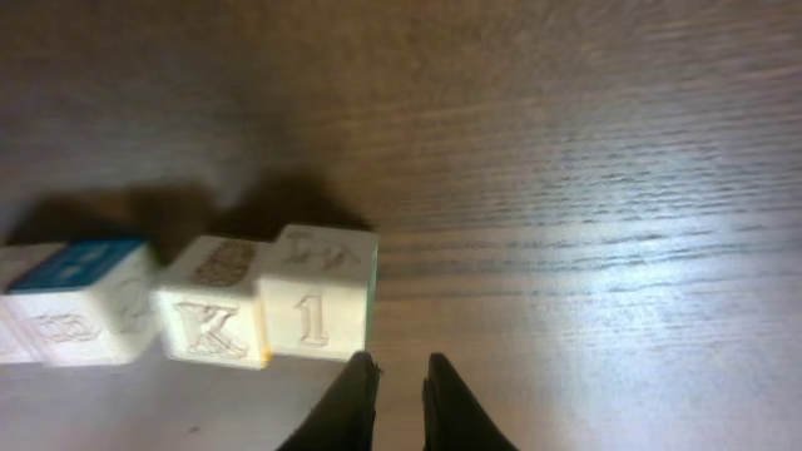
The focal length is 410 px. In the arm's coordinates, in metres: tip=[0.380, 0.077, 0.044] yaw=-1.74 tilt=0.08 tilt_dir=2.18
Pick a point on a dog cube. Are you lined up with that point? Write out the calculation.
Dog cube: at (318, 263)
Going straight down, the gripper lands at: (406, 254)
Gap right in the image: about -0.025 m
Gap up in the image: about 0.009 m, after correcting for the viewing angle (in raw pixels, the point is below the landing spot)
Image right, in the arm's axes = (cos(yaw), sin(yaw)) = (cos(-1.74), sin(-1.74)) = (-0.168, -0.986)
Image up, in the arm's axes = (-sin(yaw), cos(yaw)) = (0.986, -0.168)
Move = gap right * image right + gap up * image up = -0.025 * (-0.168, -0.986) + 0.009 * (0.986, -0.168) = (0.013, 0.023) m
New position = tip + move = (0.380, 0.077) + (0.013, 0.023) = (0.393, 0.100) m
Distance to move = sqrt(0.013^2 + 0.023^2) = 0.026 m
Lined up (within 0.02 m)? 0.026 >= 0.02, so no
